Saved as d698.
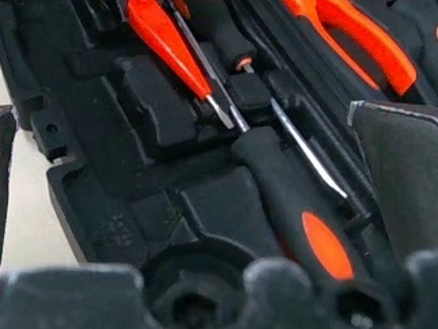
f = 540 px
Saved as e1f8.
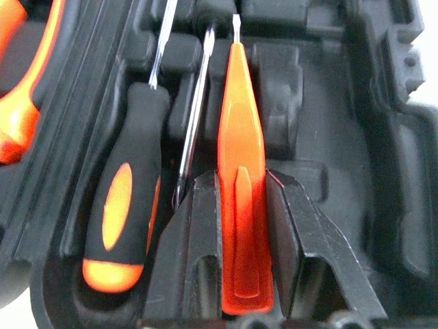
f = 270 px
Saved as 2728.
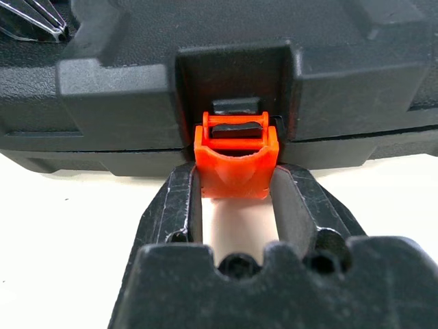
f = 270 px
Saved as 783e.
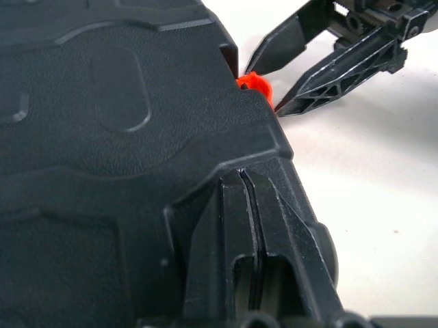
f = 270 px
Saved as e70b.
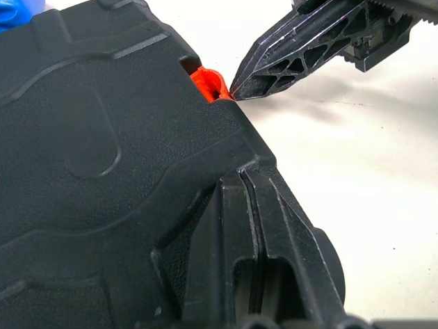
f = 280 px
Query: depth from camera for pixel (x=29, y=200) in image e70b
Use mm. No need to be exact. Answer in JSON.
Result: {"answer_mm": 111}
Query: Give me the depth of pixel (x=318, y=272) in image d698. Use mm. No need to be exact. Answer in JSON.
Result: {"answer_mm": 219}
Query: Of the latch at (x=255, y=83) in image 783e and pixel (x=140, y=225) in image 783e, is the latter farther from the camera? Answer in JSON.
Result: {"answer": false}
